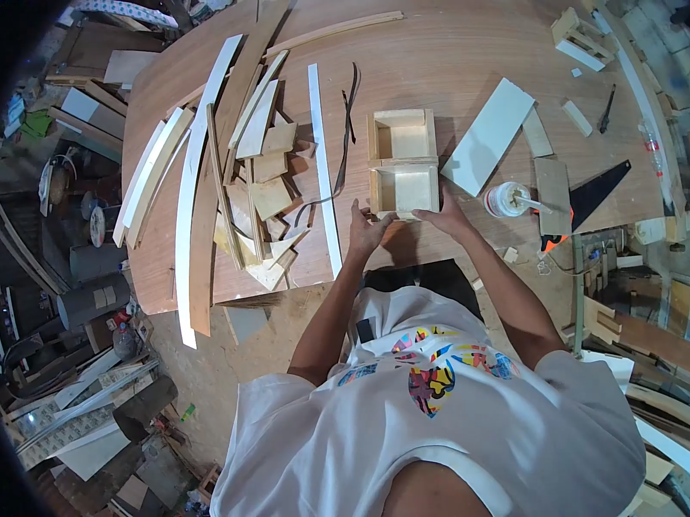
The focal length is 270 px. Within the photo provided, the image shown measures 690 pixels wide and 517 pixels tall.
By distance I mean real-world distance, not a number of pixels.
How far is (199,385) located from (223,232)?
6.152 feet

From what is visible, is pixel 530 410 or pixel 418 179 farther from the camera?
pixel 418 179

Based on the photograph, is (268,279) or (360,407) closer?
(360,407)

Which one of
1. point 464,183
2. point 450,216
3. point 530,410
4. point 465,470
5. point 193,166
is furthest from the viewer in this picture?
point 193,166

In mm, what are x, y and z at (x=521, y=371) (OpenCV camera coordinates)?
(195, 128, 230)

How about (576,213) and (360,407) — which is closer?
(360,407)

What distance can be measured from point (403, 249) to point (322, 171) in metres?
0.29

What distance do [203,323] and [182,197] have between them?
0.42m

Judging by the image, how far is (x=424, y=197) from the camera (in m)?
0.59

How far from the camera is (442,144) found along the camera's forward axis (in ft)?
1.94

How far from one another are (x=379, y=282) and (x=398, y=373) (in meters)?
1.25

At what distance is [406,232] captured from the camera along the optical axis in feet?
2.10

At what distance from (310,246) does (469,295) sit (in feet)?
1.39

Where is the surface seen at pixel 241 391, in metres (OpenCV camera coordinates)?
(-0.151, 0.183, 0.320)

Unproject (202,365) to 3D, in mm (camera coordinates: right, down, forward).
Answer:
(-1167, 829, 1787)

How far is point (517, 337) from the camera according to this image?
350 millimetres

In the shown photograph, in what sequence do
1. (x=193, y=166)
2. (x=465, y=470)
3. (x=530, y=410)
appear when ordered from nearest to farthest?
(x=465, y=470) → (x=530, y=410) → (x=193, y=166)

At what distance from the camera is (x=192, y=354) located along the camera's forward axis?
175.2 cm

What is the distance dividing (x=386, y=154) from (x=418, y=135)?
9.2cm

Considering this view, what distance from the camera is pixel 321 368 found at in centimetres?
38.7

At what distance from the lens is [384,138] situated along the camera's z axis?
0.61m

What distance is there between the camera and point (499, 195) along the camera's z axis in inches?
19.16

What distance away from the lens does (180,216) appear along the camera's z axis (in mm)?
764
